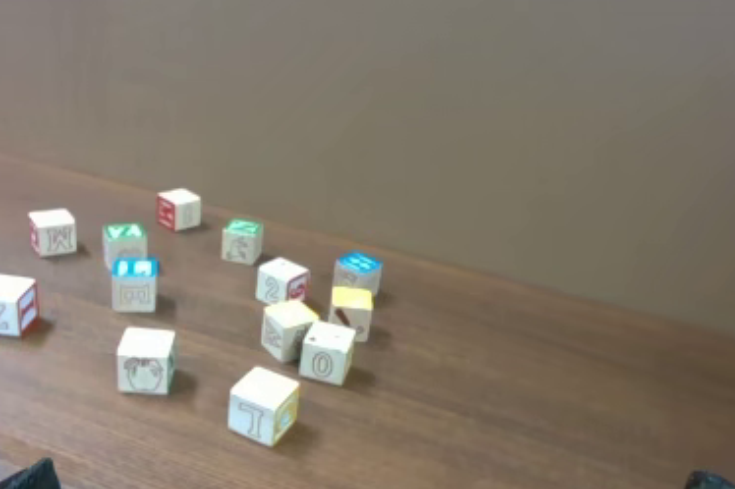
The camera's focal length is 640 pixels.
What's the actual width across the cream oval-marked cube located at 260,409? A gripper closing on the cream oval-marked cube located at 260,409 needs an opening of about 41 millimeters.
Tell me the distance from the viewpoint to the cream oval-marked cube located at 260,409. Looking through the camera, the cream oval-marked cube located at 260,409 is about 357 millimeters away.
